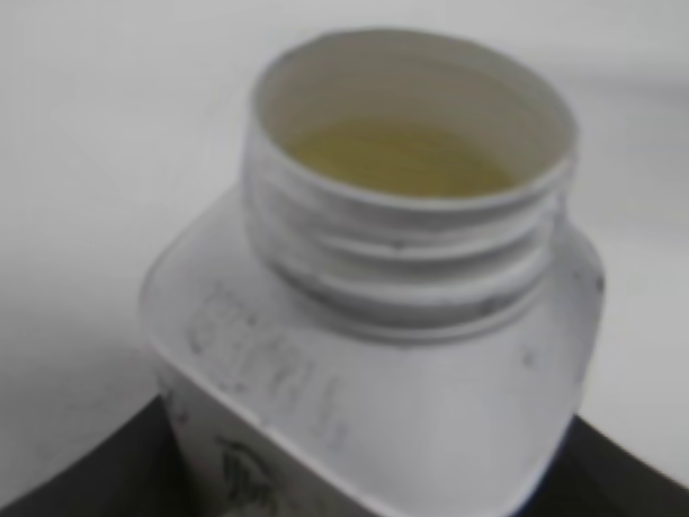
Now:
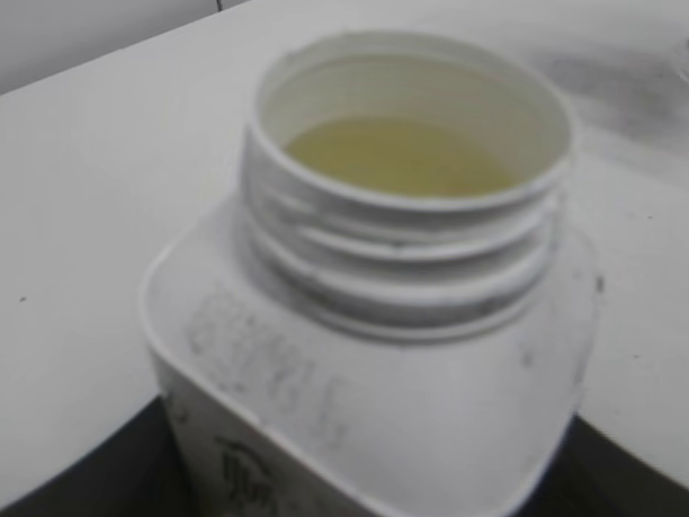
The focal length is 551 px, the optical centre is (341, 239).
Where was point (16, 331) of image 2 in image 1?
out of view
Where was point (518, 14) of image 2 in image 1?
out of view
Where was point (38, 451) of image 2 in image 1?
out of view
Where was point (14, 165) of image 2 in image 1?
out of view
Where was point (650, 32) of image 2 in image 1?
out of view
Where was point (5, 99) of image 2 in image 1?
out of view
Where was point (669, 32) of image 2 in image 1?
out of view
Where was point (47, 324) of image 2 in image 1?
out of view
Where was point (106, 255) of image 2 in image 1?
out of view
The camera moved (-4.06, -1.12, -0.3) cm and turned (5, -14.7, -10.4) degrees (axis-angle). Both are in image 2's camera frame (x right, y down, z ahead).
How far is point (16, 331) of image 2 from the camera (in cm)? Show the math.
In image 1: out of view, so can't triangulate
Depth by eye ≈ 17.4 cm
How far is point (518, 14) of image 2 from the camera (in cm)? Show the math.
In image 1: out of view, so can't triangulate
Depth by eye ≈ 44.5 cm
